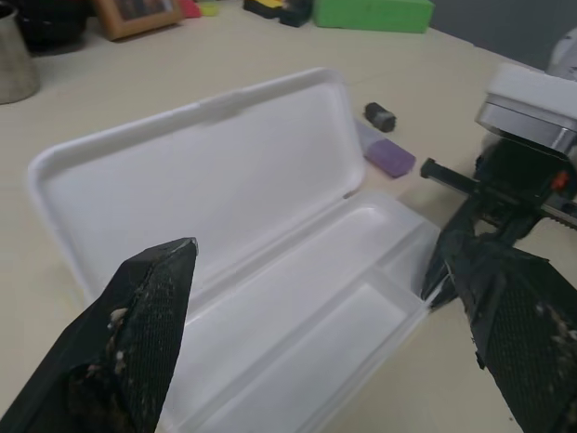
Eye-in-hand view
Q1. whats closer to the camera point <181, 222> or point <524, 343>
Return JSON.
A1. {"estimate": "point <524, 343>"}

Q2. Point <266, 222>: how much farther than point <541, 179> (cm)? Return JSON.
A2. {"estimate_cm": 4.7}

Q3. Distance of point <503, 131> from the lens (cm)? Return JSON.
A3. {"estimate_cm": 16.9}

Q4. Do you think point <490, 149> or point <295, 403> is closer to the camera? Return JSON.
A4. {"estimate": "point <295, 403>"}

